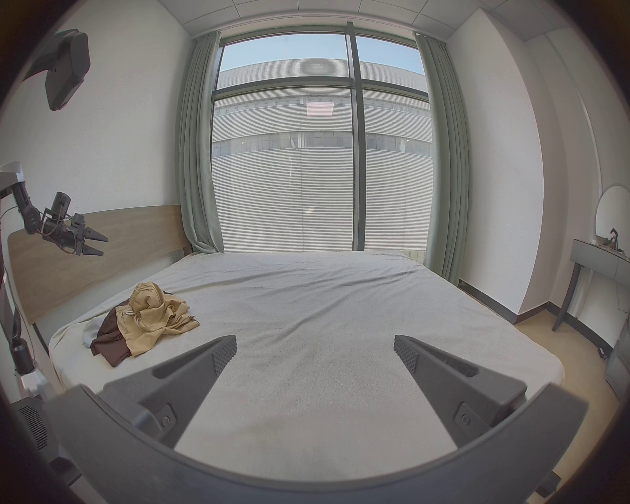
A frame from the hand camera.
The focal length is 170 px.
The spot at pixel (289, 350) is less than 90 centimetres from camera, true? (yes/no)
yes

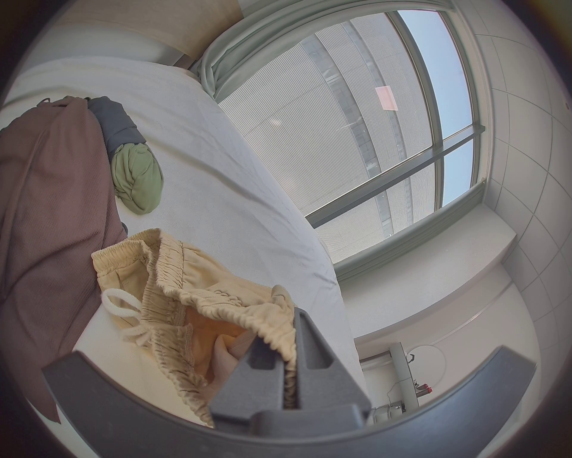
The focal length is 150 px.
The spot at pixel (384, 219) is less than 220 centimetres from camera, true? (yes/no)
yes

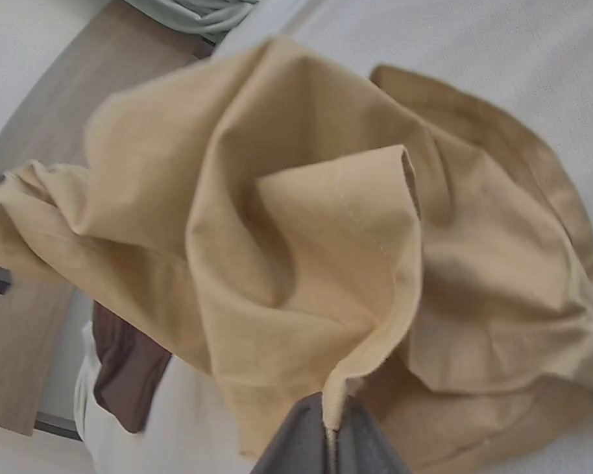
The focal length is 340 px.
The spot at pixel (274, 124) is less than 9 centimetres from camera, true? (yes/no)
no

